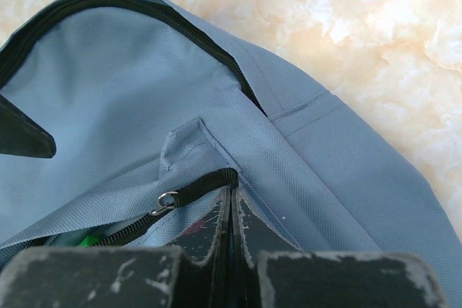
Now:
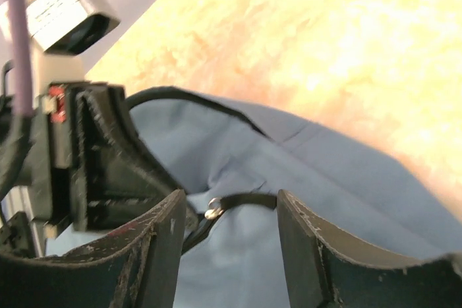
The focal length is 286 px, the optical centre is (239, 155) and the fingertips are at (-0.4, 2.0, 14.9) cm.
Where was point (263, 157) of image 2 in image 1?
[246, 136]
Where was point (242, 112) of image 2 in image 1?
[235, 59]
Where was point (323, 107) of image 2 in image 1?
[345, 70]
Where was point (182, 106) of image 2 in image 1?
[157, 30]
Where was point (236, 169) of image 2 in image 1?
[203, 146]
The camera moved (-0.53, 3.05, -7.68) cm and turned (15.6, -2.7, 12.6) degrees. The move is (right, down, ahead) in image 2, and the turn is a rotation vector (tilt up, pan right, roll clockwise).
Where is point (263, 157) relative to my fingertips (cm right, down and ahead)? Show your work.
Same point in image 1: (246, 136)
Lens distortion: small
Without the rotation = (246, 136) rotated by (-15.6, 2.7, -12.6) degrees = (264, 212)
Parallax in y = 212 − 157 = 55 px
Pixels from centre = 212 − 155 = 57 px
Depth = (focal length × move down − pixels from centre × move ahead) / parallax = (286 × 3.05 − 57 × (-7.68)) / 55 = (872.3 − (-437.76)) / 55 = 1310.06 / 55 = 23.8 cm
Right of the camera = (x − centre x) × depth / focal length = (263 − 239) × 23.8 / 286 = 2.0 cm
Down from the camera = (y − centre y) × depth / focal length = (157 − 155) × 23.8 / 286 = 0.2 cm
From the fingertips = (right, down, depth) − fingertips = (2.0, 0.2, 23.8) − (-0.4, 2.0, 14.9) = (2.4, -1.8, 8.9) cm
Between the fingers? no
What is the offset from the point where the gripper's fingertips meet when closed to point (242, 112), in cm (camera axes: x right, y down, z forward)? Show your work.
Same point in image 1: (235, 59)
Lens distortion: small
Without the rotation = (235, 59) rotated by (-15.6, 2.7, -12.6) degrees = (237, 141)
Parallax in y = 141 − 112 = 29 px
Pixels from centre = 141 − 155 = -14 px
Depth = (focal length × move down − pixels from centre × move ahead) / parallax = (286 × 3.05 − (-14) × (-7.68)) / 29 = (872.3 − 107.52) / 29 = 764.78 / 29 = 26.4 cm
Right of the camera = (x − centre x) × depth / focal length = (242 − 239) × 26.4 / 286 = 0.3 cm
Down from the camera = (y − centre y) × depth / focal length = (112 − 155) × 26.4 / 286 = -4.0 cm
From the fingertips = (right, down, depth) − fingertips = (0.3, -4.0, 26.4) − (-0.4, 2.0, 14.9) = (0.7, -6.0, 11.5) cm
Between the fingers? no
